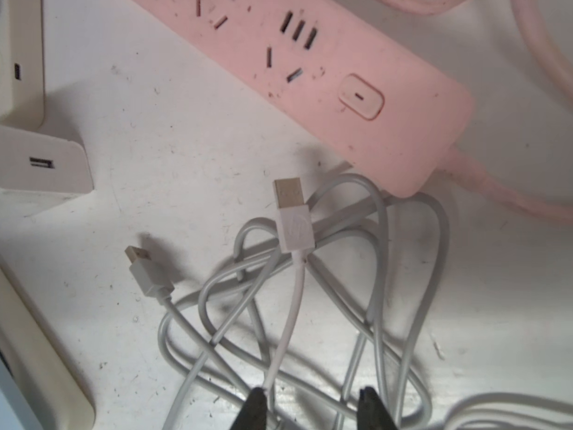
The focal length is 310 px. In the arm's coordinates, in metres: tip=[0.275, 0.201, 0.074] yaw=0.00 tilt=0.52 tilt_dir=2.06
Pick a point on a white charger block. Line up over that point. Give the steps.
White charger block: at (8, 172)
Going straight down, the gripper lands at: (345, 330)
Error right in the image ~ -0.158 m
Error up in the image ~ 0.072 m
Image right, in the arm's axes = (cos(yaw), sin(yaw)) = (cos(0.00), sin(0.00)) = (1.000, 0.000)
Image up, in the arm's axes = (-sin(yaw), cos(yaw)) = (0.000, 1.000)
Move = error right * image right + error up * image up = -0.158 * (1.000, 0.000) + 0.072 * (0.000, 1.000) = (-0.158, 0.072) m
Target = tip + move = (0.275, 0.201) + (-0.158, 0.072) = (0.117, 0.273) m
Length of the move = sqrt((-0.158)**2 + 0.072**2) = 0.174 m
Lined up already (within 0.02 m)? 0.174 >= 0.02, so no
